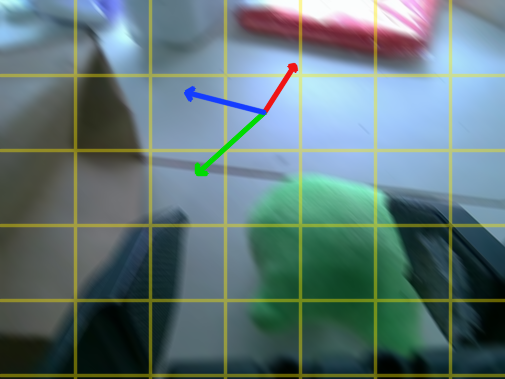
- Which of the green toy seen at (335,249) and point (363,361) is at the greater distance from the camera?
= green toy seen at (335,249)
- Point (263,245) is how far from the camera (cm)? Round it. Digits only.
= 13
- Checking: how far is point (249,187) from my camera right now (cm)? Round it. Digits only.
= 19
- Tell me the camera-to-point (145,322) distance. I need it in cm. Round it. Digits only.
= 7
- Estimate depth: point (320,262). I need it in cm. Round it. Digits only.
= 12
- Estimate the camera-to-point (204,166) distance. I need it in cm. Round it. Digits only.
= 20
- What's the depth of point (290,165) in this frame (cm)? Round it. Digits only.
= 21
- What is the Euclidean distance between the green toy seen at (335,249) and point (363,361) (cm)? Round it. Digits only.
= 6
